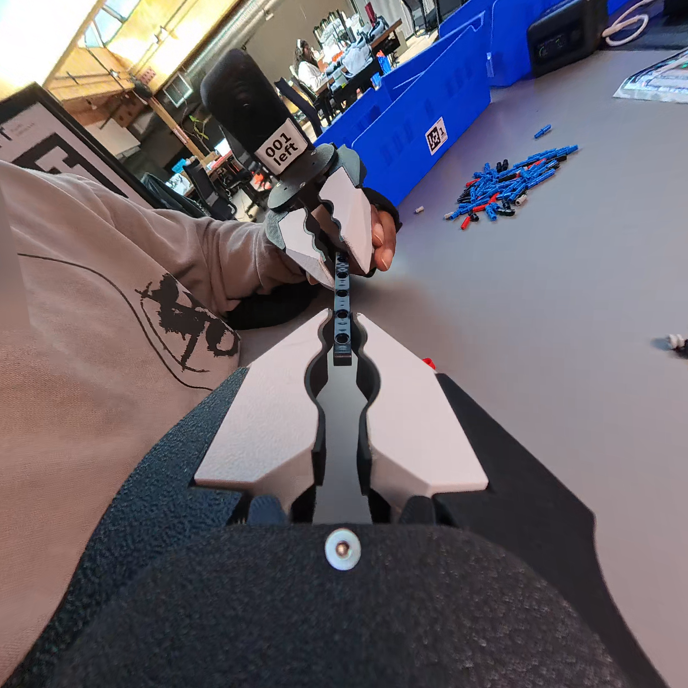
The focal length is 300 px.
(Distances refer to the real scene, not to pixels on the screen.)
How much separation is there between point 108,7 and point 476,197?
7747mm

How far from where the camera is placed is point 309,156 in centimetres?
25.5

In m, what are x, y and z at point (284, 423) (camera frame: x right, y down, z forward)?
(-0.016, 0.021, 0.077)

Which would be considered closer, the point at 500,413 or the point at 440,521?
the point at 440,521

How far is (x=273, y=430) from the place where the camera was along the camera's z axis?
2.95 inches

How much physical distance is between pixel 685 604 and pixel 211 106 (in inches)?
13.56

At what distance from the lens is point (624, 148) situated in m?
0.243

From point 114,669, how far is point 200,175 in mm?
3927

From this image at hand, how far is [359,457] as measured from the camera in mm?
195

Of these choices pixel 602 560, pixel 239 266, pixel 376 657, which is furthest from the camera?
pixel 239 266

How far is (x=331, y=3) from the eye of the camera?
4863 mm

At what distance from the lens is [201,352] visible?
33.6 cm

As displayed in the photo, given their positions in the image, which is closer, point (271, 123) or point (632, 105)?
point (271, 123)

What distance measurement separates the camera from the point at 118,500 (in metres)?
0.060

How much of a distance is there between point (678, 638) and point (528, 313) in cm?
15.6

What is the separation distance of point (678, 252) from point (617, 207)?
2.45 inches

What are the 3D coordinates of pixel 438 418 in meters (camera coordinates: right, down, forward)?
(0.025, 0.020, 0.079)

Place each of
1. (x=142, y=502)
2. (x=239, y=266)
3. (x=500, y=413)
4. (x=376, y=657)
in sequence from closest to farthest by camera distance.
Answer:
(x=376, y=657) < (x=142, y=502) < (x=500, y=413) < (x=239, y=266)

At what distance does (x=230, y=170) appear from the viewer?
4.358 meters

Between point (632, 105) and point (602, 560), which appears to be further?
point (632, 105)

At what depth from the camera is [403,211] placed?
1.312 feet

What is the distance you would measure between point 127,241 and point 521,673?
0.403 meters

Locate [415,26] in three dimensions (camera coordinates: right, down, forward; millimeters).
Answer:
(1034, -4589, 4280)
